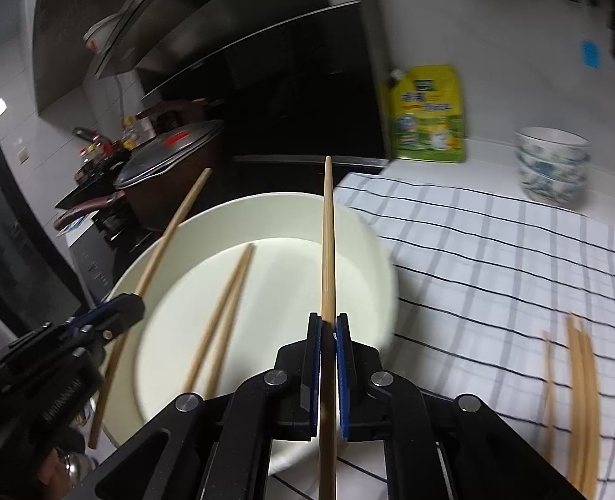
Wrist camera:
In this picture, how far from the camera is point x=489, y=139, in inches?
That's 15.1 inches.
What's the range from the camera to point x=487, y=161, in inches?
Point x=487, y=161 sits about 15.8 inches away.
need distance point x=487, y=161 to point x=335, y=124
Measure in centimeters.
~28.6 centimeters
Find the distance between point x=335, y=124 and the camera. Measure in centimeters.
The depth is 47.8 centimeters.
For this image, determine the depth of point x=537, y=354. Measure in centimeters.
16.6 centimeters.
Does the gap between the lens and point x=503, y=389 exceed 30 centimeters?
No.
